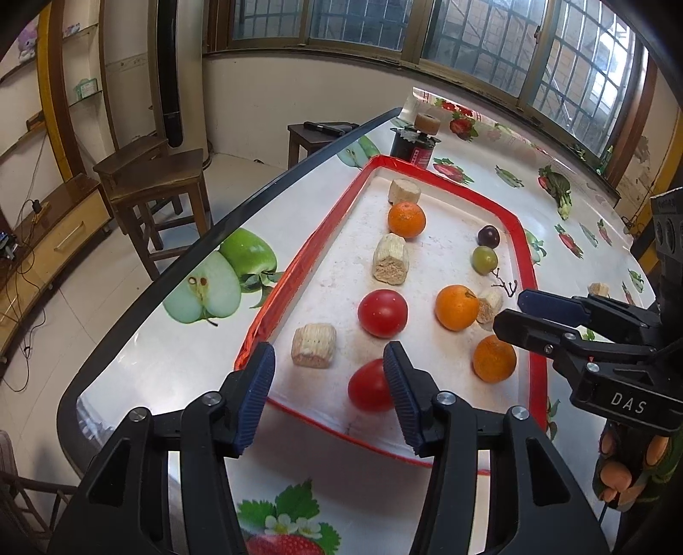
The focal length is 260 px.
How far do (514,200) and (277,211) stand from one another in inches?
16.43

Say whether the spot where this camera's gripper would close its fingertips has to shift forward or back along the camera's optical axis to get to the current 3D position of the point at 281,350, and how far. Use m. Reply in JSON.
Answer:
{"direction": "forward", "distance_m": 0.031}

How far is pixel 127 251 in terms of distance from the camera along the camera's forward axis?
1115 mm

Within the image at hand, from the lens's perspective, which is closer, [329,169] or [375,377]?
[375,377]

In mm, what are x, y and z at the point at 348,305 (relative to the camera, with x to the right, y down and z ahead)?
(14, 18, 190)

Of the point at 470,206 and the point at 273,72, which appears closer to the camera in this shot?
the point at 470,206

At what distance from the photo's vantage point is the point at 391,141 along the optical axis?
1.250ft

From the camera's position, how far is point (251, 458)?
0.118 metres

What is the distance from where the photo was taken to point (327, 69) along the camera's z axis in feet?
3.635

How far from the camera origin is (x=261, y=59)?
1.150 metres

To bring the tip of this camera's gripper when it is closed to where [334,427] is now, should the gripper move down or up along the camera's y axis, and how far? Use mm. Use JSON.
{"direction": "down", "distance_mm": 51}

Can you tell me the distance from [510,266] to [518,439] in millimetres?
259

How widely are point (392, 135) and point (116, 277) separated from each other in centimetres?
134.6

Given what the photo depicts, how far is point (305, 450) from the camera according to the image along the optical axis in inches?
4.97

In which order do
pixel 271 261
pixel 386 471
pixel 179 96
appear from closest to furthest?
pixel 386 471
pixel 271 261
pixel 179 96

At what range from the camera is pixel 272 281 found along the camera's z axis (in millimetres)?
192

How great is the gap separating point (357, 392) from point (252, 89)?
6.039 ft

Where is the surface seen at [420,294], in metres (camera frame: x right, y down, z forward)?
(0.075, 0.012, 0.205)

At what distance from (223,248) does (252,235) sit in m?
0.027

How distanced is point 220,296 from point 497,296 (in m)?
0.214

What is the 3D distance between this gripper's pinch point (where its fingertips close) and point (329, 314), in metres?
0.054

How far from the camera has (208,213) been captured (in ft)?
3.644

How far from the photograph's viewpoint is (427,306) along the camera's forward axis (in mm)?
199

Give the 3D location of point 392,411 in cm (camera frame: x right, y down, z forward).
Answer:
(4.0, 8.1, 14.5)

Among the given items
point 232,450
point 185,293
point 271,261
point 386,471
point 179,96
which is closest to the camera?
point 232,450

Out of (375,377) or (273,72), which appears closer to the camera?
(375,377)

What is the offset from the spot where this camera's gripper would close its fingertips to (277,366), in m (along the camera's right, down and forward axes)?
(-0.031, 0.019, 0.025)
